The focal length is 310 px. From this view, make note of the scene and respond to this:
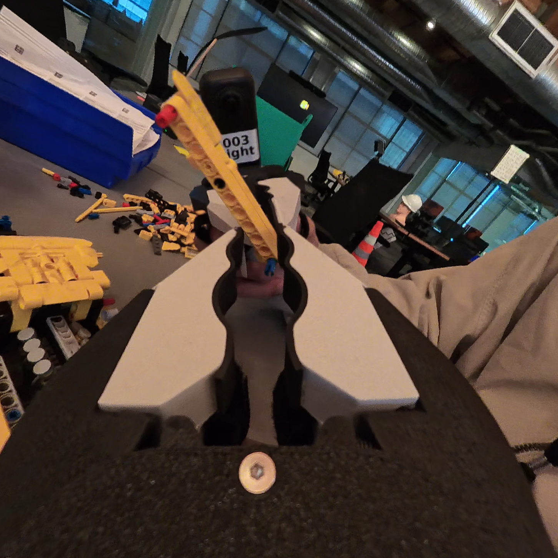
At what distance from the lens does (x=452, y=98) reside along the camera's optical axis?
480.4cm

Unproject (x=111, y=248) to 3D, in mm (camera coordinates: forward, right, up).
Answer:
(337, -191, 35)

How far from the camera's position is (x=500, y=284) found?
379 mm

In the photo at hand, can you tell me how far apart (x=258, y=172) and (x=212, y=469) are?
0.809ft

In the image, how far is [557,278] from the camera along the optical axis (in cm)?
33.8

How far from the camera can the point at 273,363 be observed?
337 mm

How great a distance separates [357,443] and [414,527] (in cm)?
1.6

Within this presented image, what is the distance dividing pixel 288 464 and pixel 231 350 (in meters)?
0.031

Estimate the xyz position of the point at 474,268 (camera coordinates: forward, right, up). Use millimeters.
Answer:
(413, 250, 16)

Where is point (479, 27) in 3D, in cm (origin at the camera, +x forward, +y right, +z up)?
(291.6, 191.7, 243.5)

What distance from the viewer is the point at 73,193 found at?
0.378 meters

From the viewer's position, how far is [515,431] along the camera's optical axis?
0.311m

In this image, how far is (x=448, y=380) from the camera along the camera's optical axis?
0.237 feet

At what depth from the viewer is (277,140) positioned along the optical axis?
1.365 m

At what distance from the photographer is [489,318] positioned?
0.376 meters
